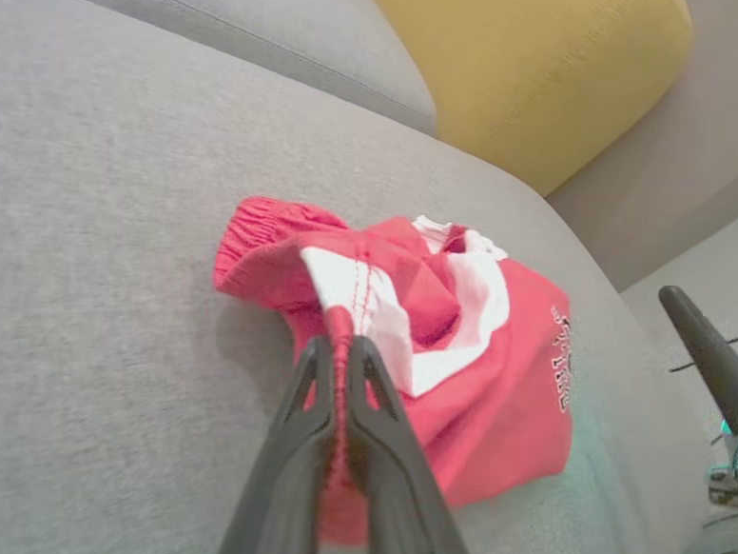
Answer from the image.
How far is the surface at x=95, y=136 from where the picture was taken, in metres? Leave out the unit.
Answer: 0.234
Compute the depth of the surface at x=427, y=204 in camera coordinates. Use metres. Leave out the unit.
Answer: 0.444
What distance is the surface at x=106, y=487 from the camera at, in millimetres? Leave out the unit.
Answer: 142
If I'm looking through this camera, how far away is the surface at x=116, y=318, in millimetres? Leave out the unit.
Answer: 178
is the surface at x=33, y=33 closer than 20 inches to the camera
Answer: Yes
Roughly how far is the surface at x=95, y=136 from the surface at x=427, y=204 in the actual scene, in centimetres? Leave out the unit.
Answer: 28.6
